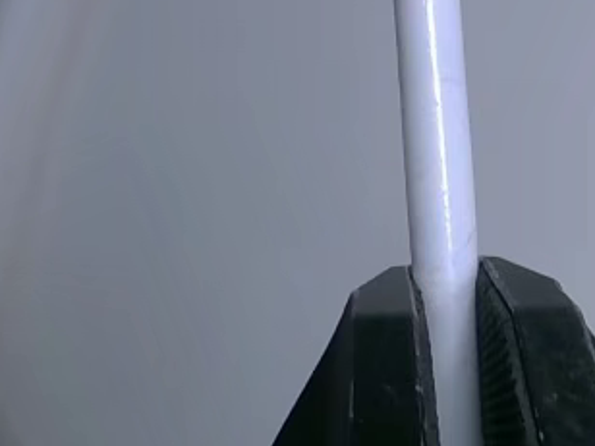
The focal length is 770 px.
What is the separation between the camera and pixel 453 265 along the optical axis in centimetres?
9.1

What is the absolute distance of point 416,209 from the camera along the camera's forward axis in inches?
3.78

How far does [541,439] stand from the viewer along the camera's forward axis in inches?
2.41

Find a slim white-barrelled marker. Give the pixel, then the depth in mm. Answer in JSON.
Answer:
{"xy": [437, 139], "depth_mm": 96}

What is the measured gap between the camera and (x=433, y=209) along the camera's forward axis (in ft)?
0.309

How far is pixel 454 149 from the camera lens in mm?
96

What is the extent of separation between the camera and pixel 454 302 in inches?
3.52

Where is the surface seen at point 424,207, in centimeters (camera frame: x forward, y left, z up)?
(9.5, -1.6, 0.2)

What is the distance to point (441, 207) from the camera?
0.308ft

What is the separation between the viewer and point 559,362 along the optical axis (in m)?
0.068
